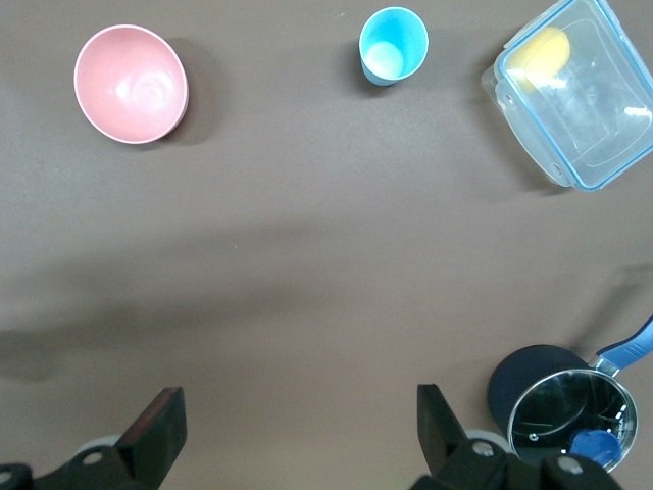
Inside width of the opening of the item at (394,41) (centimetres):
7.1
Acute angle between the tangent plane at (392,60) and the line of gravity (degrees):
86
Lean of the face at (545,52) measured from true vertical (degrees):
81
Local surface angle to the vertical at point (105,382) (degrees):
90
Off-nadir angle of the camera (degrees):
10
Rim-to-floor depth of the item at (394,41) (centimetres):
7.5
